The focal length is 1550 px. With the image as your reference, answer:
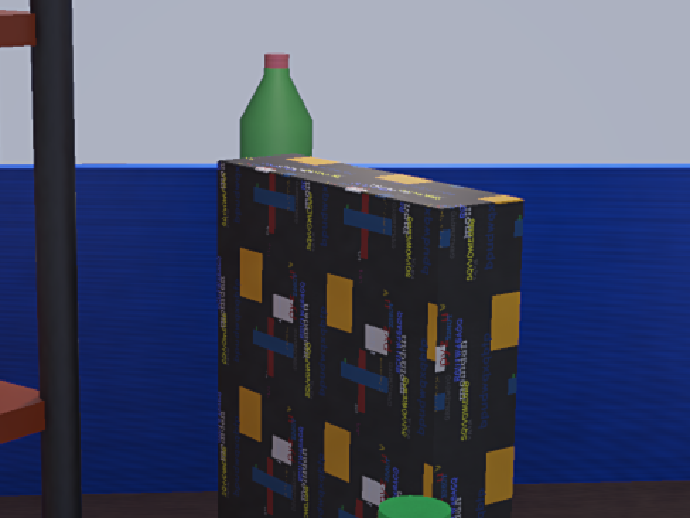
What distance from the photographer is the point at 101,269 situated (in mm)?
1073

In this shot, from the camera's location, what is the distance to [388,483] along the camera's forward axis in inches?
29.39

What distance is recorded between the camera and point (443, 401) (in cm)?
71.5

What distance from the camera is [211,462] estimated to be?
3.643 ft

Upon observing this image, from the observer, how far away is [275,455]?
2.695ft

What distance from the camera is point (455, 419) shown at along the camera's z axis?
722 millimetres

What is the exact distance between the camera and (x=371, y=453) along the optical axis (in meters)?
0.76
